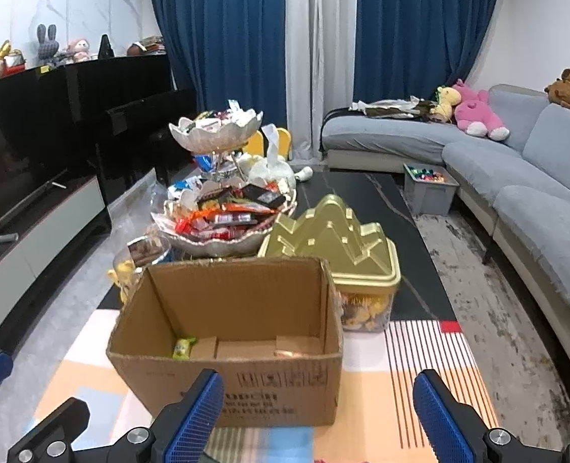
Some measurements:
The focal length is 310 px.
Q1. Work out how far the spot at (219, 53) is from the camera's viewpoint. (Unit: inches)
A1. ~89.9 inches

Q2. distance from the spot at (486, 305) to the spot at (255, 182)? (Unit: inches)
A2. ~37.7 inches

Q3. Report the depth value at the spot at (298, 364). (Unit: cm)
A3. ~24.9 centimeters

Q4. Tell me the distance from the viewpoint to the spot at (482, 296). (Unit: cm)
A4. ~103.9 centimeters

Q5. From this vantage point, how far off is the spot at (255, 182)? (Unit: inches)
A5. ~28.6 inches

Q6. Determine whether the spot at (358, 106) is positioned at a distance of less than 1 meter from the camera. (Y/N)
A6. N

